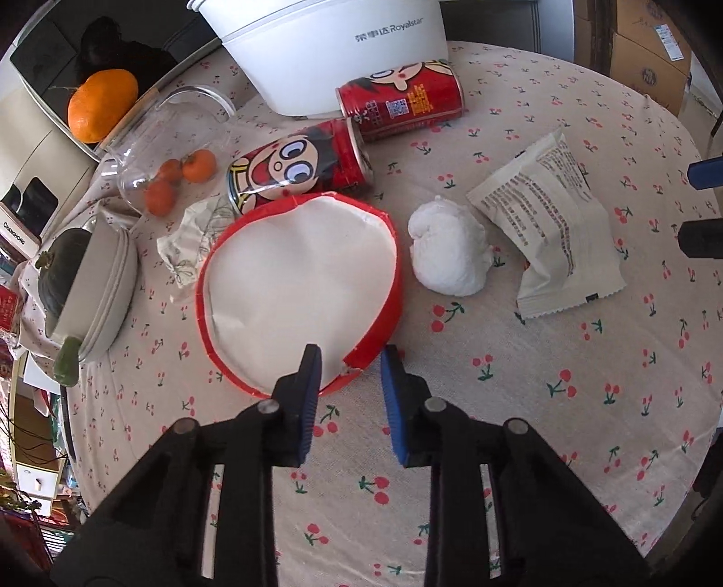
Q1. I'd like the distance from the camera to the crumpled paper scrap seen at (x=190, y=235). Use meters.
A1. Depth: 0.156 meters.

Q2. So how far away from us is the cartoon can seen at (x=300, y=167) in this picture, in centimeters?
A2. The cartoon can seen at (x=300, y=167) sits about 14.5 centimeters away.

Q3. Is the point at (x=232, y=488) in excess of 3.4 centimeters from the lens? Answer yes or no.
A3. Yes.

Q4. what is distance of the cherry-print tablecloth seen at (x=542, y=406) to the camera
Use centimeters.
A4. The cherry-print tablecloth seen at (x=542, y=406) sits about 9.2 centimeters away.

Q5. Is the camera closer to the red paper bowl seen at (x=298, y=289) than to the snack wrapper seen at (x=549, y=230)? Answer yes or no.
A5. No.

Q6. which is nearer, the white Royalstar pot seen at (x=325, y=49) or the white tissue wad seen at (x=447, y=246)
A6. The white tissue wad, by the look of it.

